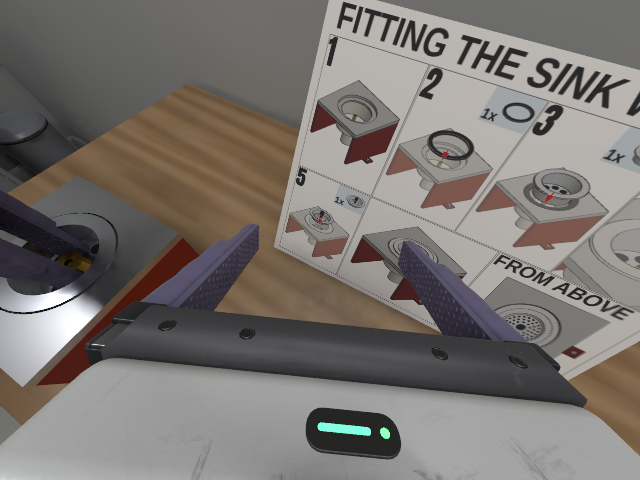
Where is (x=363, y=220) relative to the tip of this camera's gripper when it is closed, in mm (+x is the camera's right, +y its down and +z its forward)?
(47, -29, 84)

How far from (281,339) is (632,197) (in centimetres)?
30.9

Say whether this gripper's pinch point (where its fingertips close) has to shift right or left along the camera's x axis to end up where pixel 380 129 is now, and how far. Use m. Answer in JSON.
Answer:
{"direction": "right", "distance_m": 0.055}

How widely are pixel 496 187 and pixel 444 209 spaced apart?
0.05 m

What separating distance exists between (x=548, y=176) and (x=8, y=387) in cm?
61.6

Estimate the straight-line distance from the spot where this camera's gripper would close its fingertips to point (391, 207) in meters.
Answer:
0.11

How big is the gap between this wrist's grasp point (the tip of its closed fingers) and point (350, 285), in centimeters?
15.4

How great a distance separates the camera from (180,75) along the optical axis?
1.973 ft

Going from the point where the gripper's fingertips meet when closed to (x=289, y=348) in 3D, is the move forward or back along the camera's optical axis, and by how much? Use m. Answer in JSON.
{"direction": "back", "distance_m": 0.143}

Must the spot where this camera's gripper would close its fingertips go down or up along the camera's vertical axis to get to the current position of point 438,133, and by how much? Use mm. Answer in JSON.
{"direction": "up", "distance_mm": 109}

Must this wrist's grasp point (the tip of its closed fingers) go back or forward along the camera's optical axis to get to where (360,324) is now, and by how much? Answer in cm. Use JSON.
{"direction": "forward", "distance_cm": 11.5}

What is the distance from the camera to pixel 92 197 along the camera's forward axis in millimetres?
280

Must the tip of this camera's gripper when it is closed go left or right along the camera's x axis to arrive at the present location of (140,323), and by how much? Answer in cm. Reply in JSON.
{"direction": "left", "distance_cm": 6.2}

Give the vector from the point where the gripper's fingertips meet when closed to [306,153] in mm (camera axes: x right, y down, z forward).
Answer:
(-26, -111, 74)

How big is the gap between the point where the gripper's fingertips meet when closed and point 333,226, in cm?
10.6

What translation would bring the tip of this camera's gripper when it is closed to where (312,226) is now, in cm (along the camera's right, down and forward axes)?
(-2.0, -2.4, 11.6)

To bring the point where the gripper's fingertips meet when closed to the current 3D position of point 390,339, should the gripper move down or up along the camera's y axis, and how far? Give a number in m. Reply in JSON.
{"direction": "down", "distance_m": 0.027}

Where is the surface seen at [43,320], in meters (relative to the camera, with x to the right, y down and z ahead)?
(-0.256, 0.075, 0.212)

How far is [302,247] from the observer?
34.7 centimetres

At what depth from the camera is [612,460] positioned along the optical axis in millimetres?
47
